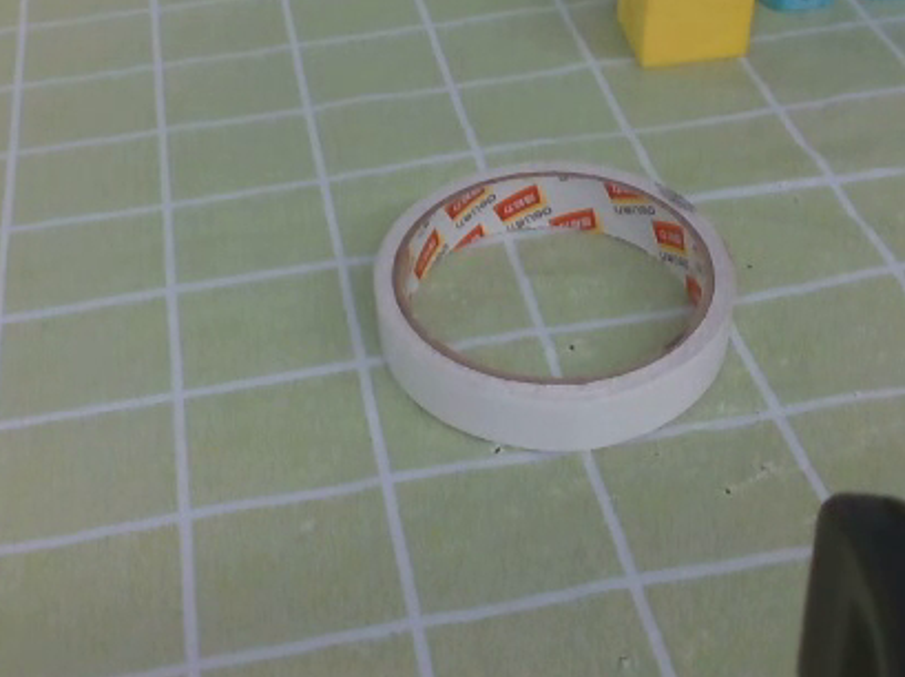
How wide is the tape roll at (512,410), for grasping purposes? A rough figure will do.
Roughly 4 inches.

